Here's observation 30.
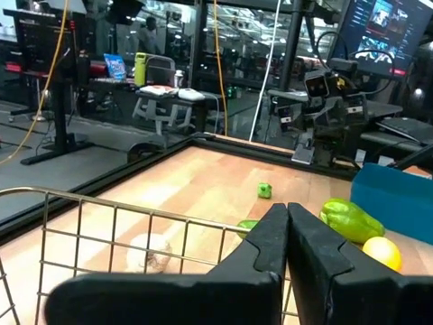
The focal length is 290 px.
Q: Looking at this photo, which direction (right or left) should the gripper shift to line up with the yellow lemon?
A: Right
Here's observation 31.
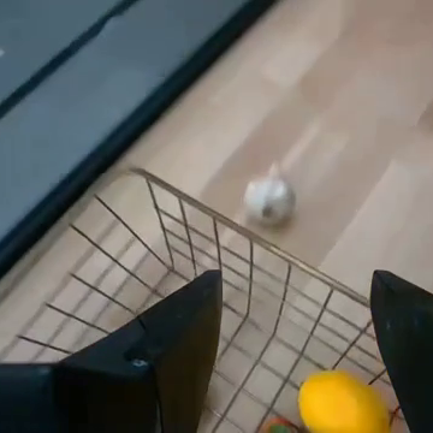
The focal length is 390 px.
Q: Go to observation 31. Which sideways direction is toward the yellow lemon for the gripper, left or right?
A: Right
